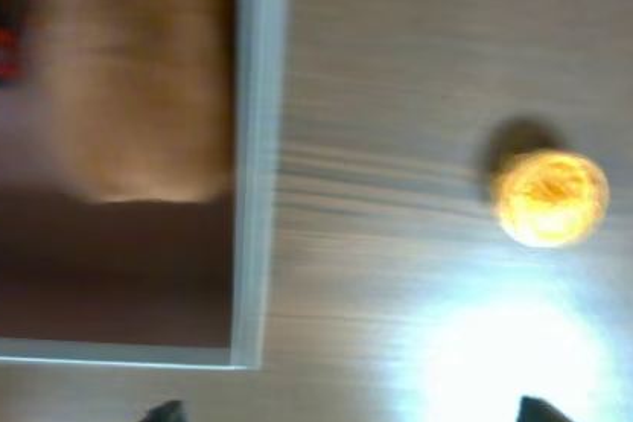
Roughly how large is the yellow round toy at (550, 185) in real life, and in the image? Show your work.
True size ≈ 5.3 cm
Opposite edges: (550, 150), (550, 246)
Size in pixels = 246 - 150 = 96 px
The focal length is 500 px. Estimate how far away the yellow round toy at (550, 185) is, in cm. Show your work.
Distance = focal length * true size / size in pixels = 500 * 5.3 / 96 = 27.6 cm
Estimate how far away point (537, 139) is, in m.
0.28
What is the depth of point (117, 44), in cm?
16.6
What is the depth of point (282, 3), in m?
0.24
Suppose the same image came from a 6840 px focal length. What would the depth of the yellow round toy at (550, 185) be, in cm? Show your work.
Distance = focal length * true size / size in pixels = 6840 * 5.3 / 96 = 377.6 cm
